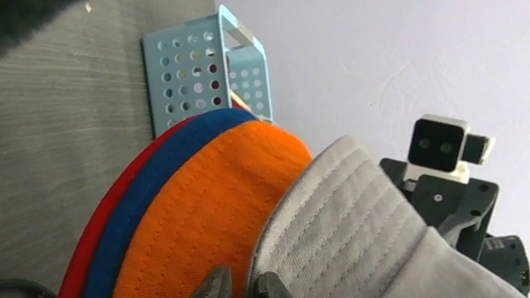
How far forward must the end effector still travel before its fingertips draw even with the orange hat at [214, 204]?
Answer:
4 cm
